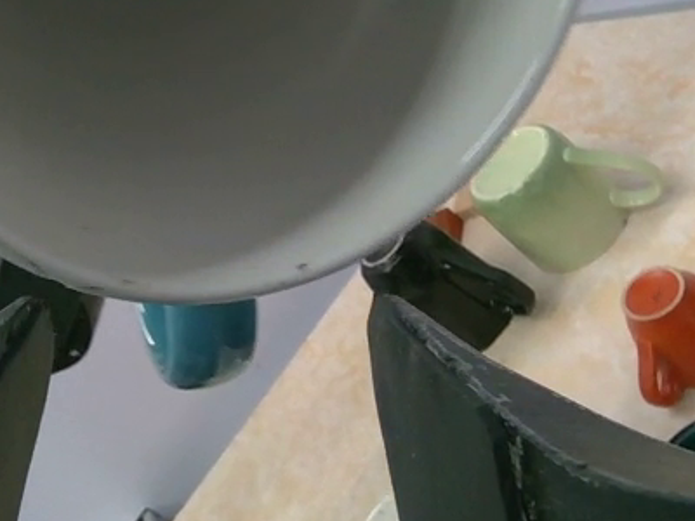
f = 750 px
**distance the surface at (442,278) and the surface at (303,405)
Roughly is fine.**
24cm.

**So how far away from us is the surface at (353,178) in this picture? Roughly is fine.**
10cm.

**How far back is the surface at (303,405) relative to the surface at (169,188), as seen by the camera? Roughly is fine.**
67cm.

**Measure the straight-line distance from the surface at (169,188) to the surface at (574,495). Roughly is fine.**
6cm.

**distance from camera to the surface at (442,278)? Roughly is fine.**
60cm.

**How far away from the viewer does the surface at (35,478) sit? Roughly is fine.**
81cm.

